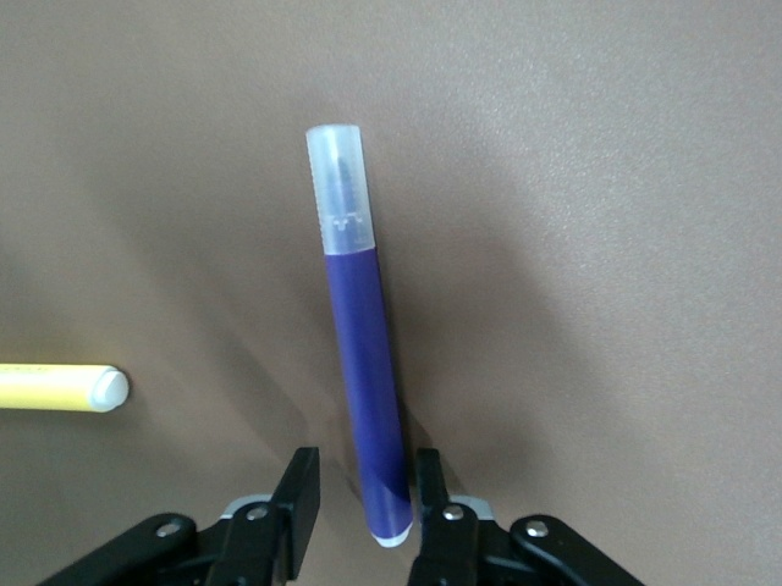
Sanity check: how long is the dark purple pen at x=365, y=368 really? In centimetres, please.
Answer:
13.1 cm.
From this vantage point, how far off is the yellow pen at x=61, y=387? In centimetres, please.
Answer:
15.5 cm.
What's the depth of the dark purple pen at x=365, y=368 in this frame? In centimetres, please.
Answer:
14.1 cm.
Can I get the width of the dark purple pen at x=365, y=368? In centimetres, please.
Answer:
1.5 cm.
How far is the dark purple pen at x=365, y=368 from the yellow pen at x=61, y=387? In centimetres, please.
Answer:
10.3 cm.
